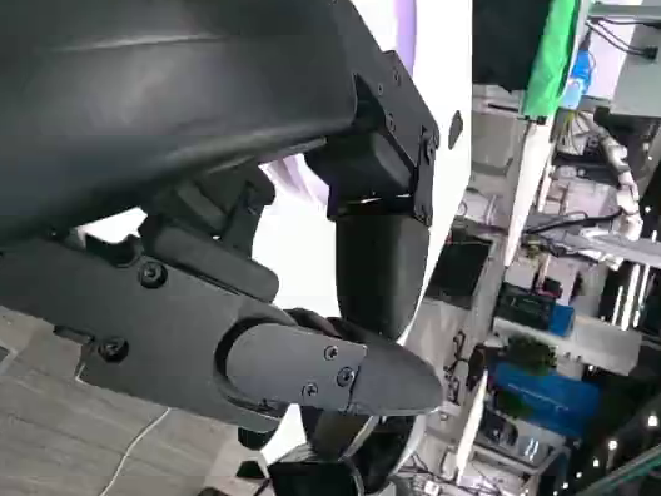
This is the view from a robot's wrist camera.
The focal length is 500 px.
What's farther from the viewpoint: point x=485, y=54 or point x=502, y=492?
Point x=502, y=492 is further away.
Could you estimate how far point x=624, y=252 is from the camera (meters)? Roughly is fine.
I'd say 2.2 metres.
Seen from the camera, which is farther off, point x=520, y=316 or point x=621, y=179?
The more distant is point x=520, y=316.
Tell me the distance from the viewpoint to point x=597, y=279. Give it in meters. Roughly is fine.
4.7 metres from the camera.
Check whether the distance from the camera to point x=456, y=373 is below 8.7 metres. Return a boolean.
True
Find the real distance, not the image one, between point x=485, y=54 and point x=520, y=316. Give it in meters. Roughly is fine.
I get 4.3 metres.
